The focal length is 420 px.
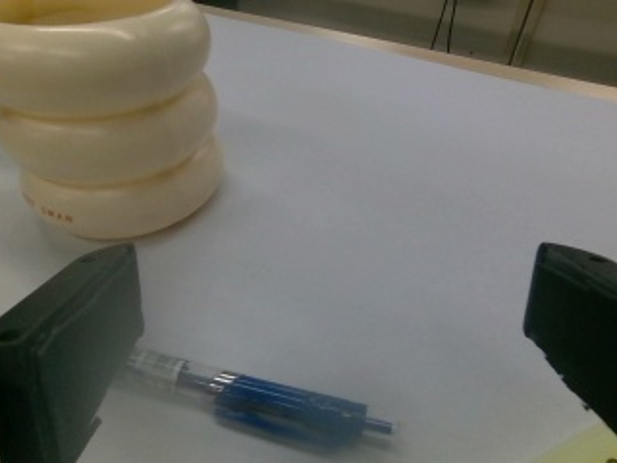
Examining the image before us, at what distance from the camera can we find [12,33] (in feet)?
0.469

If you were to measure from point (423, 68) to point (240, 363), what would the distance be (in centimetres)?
33.7

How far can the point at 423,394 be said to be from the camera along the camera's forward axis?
151 millimetres

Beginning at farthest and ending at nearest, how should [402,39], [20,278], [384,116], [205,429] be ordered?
[402,39] > [384,116] > [20,278] > [205,429]

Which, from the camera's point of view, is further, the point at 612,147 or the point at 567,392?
the point at 612,147

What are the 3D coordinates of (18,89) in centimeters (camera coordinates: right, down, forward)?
(-10.6, -5.2, 14.8)

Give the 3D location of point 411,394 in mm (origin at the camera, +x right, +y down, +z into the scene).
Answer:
(37, 58, 150)

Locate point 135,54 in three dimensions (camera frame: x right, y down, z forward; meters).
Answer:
(-0.065, -0.066, 0.154)

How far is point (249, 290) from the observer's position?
184mm

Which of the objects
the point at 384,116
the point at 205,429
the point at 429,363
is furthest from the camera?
the point at 384,116

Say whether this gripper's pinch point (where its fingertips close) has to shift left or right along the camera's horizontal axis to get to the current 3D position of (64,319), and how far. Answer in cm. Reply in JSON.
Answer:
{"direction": "left", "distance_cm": 4.2}

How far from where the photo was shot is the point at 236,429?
0.137m

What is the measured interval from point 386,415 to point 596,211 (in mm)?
178

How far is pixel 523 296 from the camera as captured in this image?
0.188 metres

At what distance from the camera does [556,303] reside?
8.4 centimetres

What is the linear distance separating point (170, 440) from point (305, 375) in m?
0.050

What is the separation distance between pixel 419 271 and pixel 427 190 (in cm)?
6.7

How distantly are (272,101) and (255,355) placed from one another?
0.743 feet

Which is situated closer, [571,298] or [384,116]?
[571,298]

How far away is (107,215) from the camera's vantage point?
0.608 feet

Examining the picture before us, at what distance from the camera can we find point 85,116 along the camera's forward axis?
0.159 metres

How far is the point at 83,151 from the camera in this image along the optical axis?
0.165 meters

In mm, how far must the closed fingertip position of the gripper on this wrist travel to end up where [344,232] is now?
104

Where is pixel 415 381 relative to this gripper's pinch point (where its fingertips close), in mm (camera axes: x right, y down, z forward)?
(34, 48, 42)

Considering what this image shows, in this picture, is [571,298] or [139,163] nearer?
[571,298]

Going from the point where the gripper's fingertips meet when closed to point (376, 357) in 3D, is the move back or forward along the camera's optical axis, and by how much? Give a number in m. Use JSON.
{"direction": "forward", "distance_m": 0.049}

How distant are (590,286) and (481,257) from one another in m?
0.133
